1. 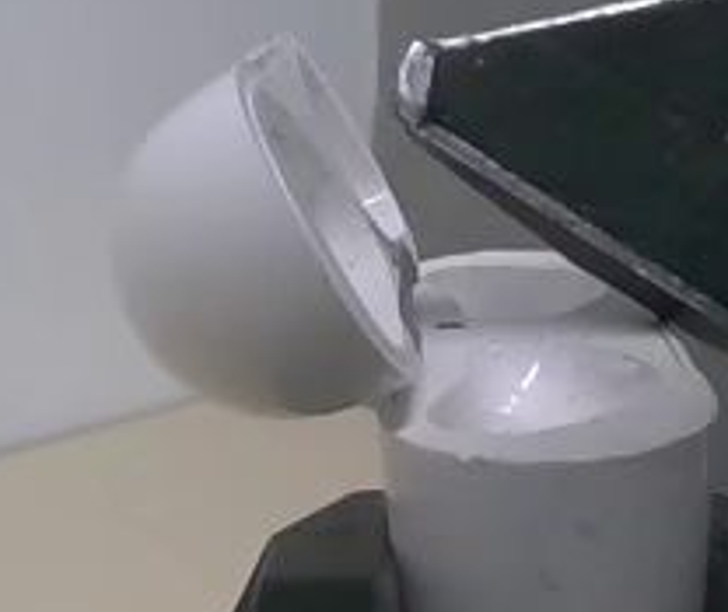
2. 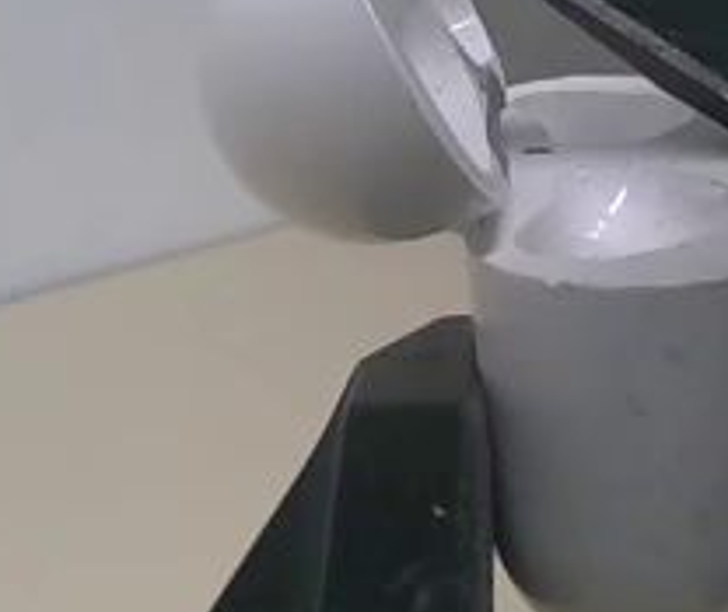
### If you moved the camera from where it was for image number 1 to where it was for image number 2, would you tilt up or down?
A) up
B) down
B

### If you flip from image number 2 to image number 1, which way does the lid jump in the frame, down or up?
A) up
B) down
B

